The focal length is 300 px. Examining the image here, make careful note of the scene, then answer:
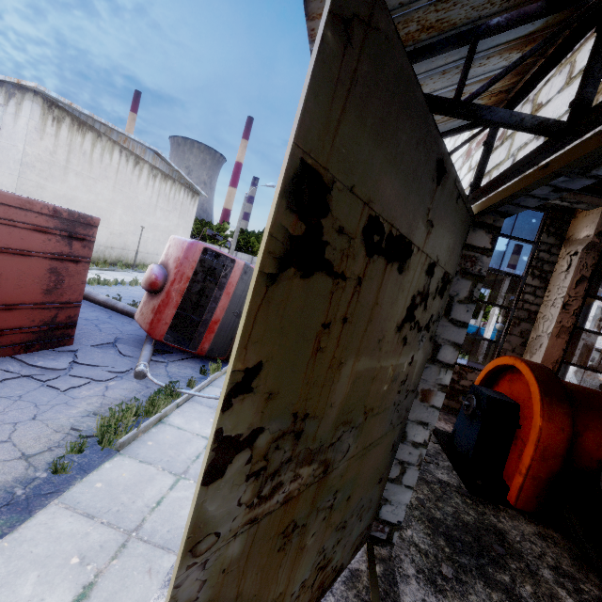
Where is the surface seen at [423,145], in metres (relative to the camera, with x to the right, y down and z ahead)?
(0.72, -0.91, 1.76)

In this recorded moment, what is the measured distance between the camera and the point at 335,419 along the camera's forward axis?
1.86 meters

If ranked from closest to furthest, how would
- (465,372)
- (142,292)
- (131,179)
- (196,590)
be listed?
1. (196,590)
2. (465,372)
3. (142,292)
4. (131,179)

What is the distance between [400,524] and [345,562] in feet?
2.68

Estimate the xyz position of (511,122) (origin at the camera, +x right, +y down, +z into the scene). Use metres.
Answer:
(1.29, -1.09, 1.85)

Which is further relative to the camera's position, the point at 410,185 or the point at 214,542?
the point at 410,185

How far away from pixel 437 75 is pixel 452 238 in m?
1.28

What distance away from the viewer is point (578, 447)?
4859 millimetres

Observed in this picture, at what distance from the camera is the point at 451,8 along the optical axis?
1673mm

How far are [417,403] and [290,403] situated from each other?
7.98ft

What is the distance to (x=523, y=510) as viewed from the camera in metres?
4.81

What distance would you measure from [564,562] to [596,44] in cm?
590

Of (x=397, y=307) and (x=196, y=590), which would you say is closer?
(x=196, y=590)

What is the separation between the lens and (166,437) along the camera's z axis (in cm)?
494

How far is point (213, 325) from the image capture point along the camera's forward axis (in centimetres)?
832

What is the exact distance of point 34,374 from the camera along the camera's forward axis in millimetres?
5586

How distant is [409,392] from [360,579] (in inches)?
76.6

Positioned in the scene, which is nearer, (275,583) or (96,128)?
(275,583)

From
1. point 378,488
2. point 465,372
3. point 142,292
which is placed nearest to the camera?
point 378,488

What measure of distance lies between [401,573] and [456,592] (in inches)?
24.6

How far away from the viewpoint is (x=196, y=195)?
1162 inches

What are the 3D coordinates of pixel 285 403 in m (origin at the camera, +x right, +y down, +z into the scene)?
(-0.07, 0.47, 1.38)

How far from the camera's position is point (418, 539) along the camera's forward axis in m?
3.79
